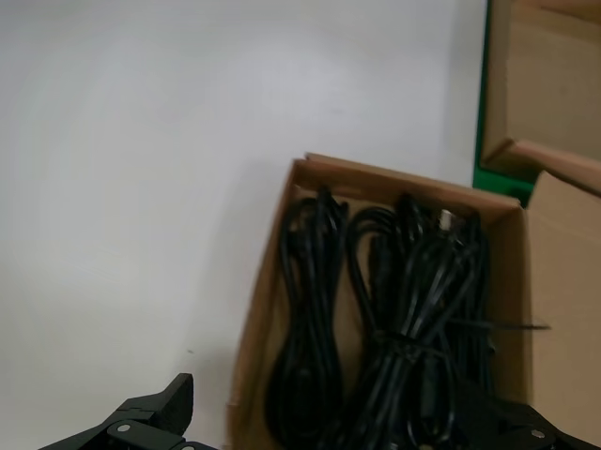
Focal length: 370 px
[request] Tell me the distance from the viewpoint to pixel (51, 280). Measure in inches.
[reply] 11 in
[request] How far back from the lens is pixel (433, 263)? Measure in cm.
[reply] 25 cm
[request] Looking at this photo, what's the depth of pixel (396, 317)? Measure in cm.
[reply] 25 cm
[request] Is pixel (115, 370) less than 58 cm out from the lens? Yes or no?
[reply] yes
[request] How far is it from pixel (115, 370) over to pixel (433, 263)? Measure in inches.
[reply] 10 in
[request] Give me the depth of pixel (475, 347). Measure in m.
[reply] 0.27 m
